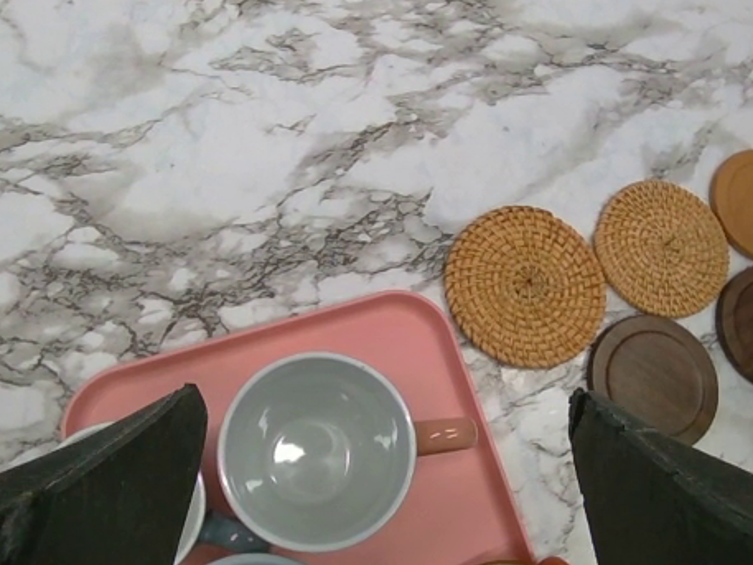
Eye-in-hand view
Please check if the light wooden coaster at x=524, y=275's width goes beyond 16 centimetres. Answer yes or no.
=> No
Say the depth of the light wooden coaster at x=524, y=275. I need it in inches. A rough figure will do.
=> Looks like 16 inches.
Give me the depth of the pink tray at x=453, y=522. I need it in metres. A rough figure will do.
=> Roughly 0.37 metres from the viewpoint.
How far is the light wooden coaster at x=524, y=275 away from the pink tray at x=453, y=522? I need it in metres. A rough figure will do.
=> They're about 0.16 metres apart.
